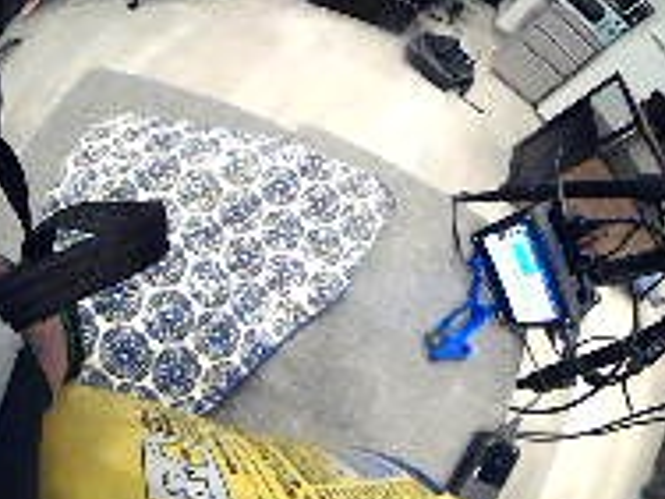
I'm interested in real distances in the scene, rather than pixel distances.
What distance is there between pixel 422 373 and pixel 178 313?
238 millimetres

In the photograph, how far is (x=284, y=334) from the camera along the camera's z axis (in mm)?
233

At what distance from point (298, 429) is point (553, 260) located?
0.974ft

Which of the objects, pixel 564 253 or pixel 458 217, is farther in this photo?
pixel 458 217

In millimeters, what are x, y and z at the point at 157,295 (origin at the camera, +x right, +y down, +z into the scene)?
(-129, 30, 175)

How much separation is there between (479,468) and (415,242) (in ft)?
0.90

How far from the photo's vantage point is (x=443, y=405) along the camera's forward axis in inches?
9.68

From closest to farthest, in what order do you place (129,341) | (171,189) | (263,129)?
(129,341)
(171,189)
(263,129)

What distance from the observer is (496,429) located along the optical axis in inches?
9.38

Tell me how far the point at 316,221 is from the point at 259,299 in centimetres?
8.8

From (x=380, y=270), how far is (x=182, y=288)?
18.7 cm

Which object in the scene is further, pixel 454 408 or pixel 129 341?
pixel 454 408

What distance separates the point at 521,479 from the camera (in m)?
0.69

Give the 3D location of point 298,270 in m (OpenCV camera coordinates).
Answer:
(-0.031, 0.019, 0.242)

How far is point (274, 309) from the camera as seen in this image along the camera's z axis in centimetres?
23.3

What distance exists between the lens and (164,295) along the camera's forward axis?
7.04 inches

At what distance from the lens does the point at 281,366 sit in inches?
9.06

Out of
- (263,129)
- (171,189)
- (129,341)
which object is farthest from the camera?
(263,129)

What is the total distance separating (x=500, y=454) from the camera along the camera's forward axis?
21.1cm

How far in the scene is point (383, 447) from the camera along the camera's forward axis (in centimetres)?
22.1

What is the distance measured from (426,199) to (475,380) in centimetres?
22.7

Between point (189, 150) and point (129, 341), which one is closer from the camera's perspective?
point (129, 341)

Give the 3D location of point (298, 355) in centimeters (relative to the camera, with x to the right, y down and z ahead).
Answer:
(-3.3, 9.8, 23.6)
